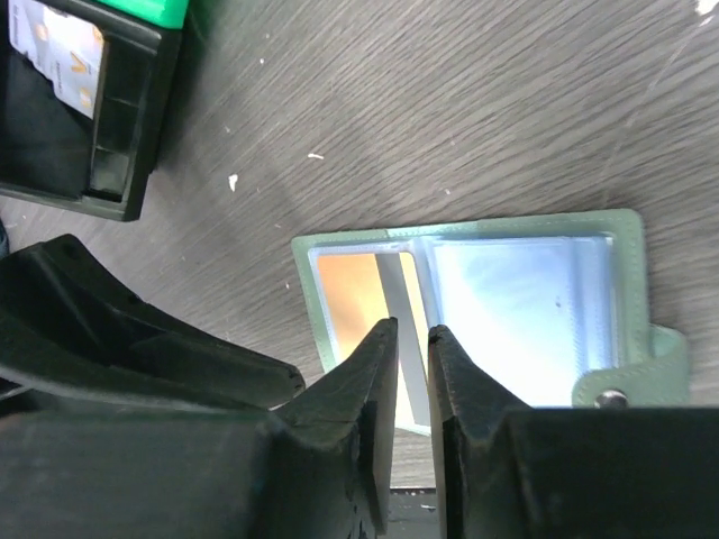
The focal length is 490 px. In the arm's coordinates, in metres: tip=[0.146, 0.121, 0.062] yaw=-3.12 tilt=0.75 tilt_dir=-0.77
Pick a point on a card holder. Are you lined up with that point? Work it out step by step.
Card holder: pixel (513, 304)
Where the gripper would land, going straight down: (490, 278)
Gap right in the image: about 0.011 m
Gap up in the image: about -0.009 m
Image right, in the arm's axes = (cos(yaw), sin(yaw)) = (cos(-3.12), sin(-3.12)) = (-1.000, -0.022)
Image up, in the arm's axes = (-sin(yaw), cos(yaw)) = (0.022, -1.000)
Move = gap right * image right + gap up * image up = 0.011 * (-1.000, -0.022) + (-0.009) * (0.022, -1.000) = (-0.011, 0.009) m
Goal = tip + move = (0.146, 0.121) + (-0.011, 0.009) = (0.135, 0.130) m
Length of the move = sqrt((-0.011)^2 + 0.009^2) = 0.014 m
Lined up (within 0.02 m)? 0.014 < 0.02, so yes
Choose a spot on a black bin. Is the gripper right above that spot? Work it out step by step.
Black bin: pixel (120, 135)
Where the gripper would land, going straight down: (490, 278)
Gap right in the image: about -0.185 m
Gap up in the image: about 0.050 m
Image right, in the arm's axes = (cos(yaw), sin(yaw)) = (cos(-3.12), sin(-3.12)) = (-1.000, -0.022)
Image up, in the arm's axes = (-sin(yaw), cos(yaw)) = (0.022, -1.000)
Move = gap right * image right + gap up * image up = -0.185 * (-1.000, -0.022) + 0.050 * (0.022, -1.000) = (0.186, -0.046) m
Goal = tip + move = (0.146, 0.121) + (0.186, -0.046) = (0.332, 0.075) m
Length of the move = sqrt(0.186^2 + (-0.046)^2) = 0.192 m
Lined up (within 0.02 m)? 0.192 >= 0.02, so no
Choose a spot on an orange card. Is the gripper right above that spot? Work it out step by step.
Orange card: pixel (349, 297)
Where the gripper would land, going straight down: (490, 278)
Gap right in the image: about -0.073 m
Gap up in the image: about -0.024 m
Image right, in the arm's axes = (cos(yaw), sin(yaw)) = (cos(-3.12), sin(-3.12)) = (-1.000, -0.022)
Image up, in the arm's axes = (-sin(yaw), cos(yaw)) = (0.022, -1.000)
Move = gap right * image right + gap up * image up = -0.073 * (-1.000, -0.022) + (-0.024) * (0.022, -1.000) = (0.072, 0.026) m
Goal = tip + move = (0.146, 0.121) + (0.072, 0.026) = (0.218, 0.147) m
Length of the move = sqrt(0.072^2 + 0.026^2) = 0.077 m
Lined up (within 0.02 m)? 0.077 >= 0.02, so no
